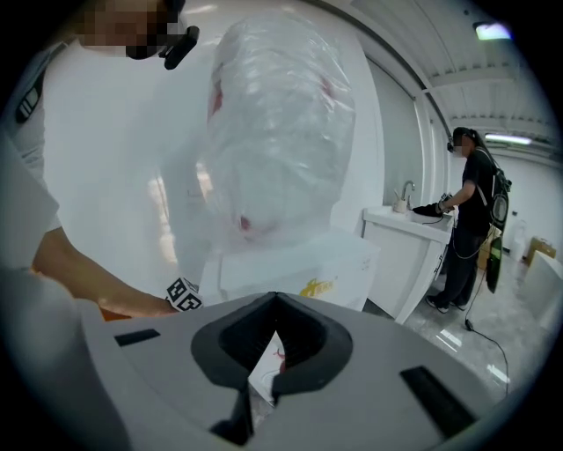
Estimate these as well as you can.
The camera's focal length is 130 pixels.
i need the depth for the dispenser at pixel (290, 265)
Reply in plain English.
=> In camera coordinates, the dispenser at pixel (290, 265) has a depth of 16.5 cm.
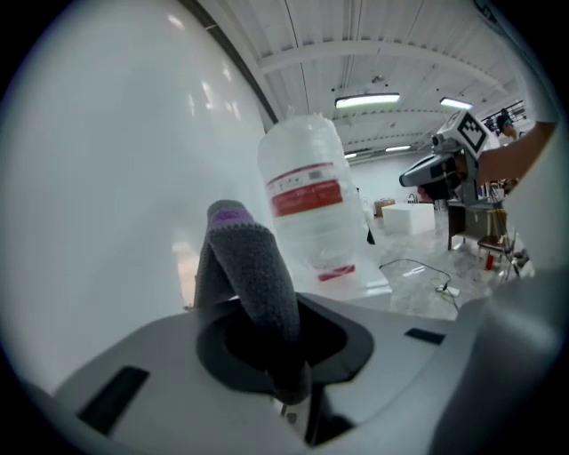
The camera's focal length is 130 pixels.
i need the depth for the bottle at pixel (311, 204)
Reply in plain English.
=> In camera coordinates, the bottle at pixel (311, 204) has a depth of 29.7 cm.
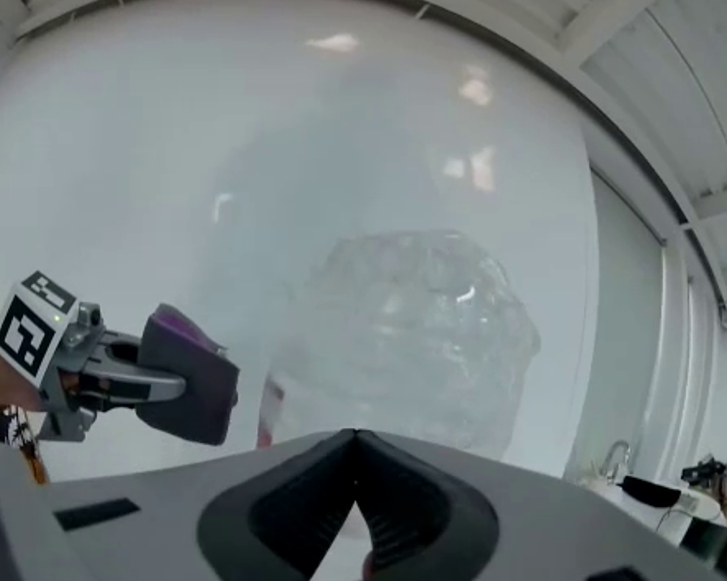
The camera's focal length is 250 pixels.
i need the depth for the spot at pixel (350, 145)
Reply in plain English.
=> In camera coordinates, the spot at pixel (350, 145) has a depth of 63.6 cm.
